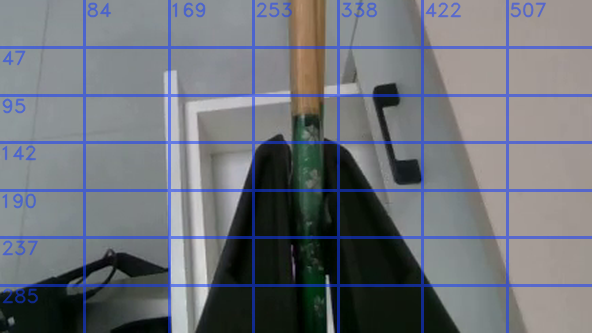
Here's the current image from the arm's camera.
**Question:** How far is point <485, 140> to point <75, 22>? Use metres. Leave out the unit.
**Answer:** 1.383

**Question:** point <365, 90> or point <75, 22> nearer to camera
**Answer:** point <365, 90>

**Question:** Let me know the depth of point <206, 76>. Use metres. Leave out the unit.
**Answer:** 1.194

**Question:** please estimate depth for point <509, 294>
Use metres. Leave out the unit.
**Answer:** 0.246

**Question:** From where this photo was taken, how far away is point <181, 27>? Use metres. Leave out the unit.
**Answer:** 1.264

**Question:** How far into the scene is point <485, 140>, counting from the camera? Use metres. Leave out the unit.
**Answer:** 0.278

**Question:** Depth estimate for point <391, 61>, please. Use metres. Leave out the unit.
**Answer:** 0.459

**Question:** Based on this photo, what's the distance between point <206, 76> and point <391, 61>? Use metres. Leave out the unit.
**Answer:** 0.824

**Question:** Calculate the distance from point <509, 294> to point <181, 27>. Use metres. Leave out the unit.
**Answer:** 1.209

